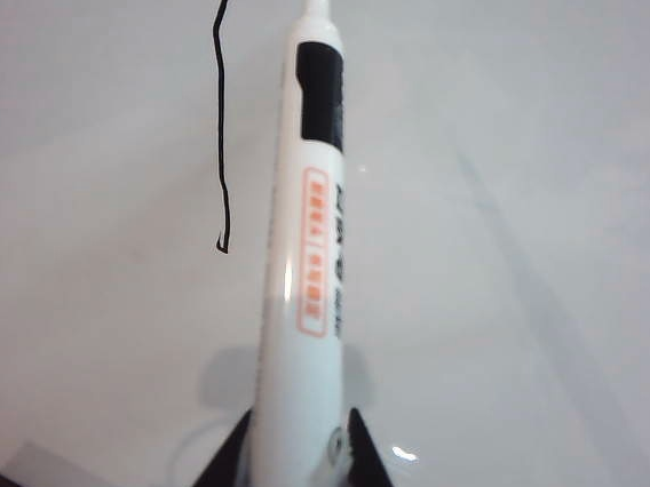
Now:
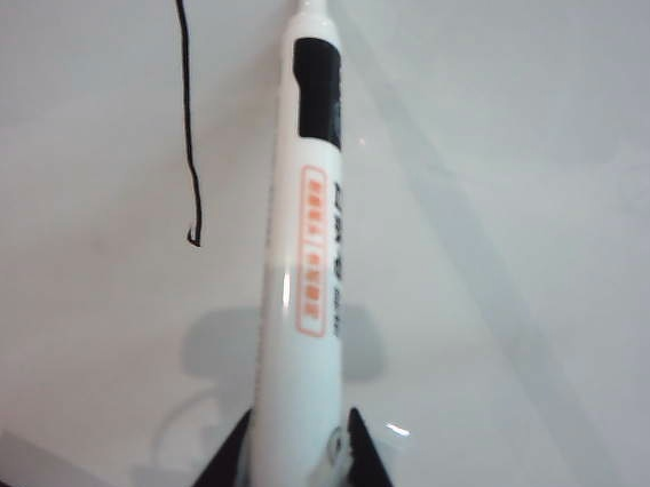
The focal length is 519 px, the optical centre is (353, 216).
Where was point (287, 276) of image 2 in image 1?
moved
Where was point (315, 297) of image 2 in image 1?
moved
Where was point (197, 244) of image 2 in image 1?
[225, 250]
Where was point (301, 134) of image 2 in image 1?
moved
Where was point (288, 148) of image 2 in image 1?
moved
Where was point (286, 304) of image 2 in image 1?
moved
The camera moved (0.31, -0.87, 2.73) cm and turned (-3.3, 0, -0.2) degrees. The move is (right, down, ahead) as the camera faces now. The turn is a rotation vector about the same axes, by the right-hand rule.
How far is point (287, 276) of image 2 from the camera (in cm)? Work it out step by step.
In image 1: it moved, so can't triangulate
Depth by eye ≈ 9.0 cm
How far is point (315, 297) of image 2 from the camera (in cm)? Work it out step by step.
In image 1: it moved, so can't triangulate
Depth by eye ≈ 8.9 cm
